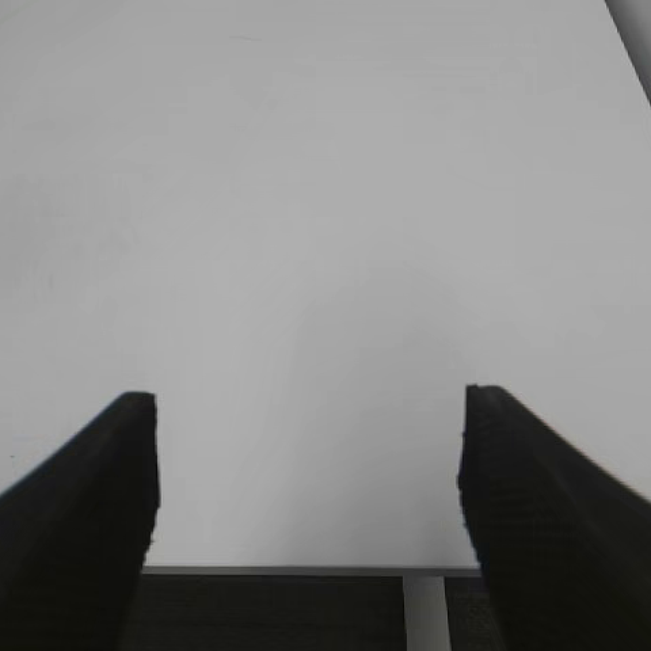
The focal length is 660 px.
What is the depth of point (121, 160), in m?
0.495
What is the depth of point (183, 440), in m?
0.371
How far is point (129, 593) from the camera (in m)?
0.105
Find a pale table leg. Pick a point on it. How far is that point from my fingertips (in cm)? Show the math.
Where the fingertips would meet: at (312, 440), depth ≈ 12.1 cm
Pale table leg: at (425, 609), depth ≈ 101.1 cm
Ahead = object depth - fingertip depth = 101.1 - 12.1 = 89.0 cm
Right of the fingertips ≈ 16.1 cm
Down from the fingertips ≈ 44.0 cm
Distance = √(ahead² + right² + down²) = √(89.0² + 16.1² + 44.0²) = 100.6 cm
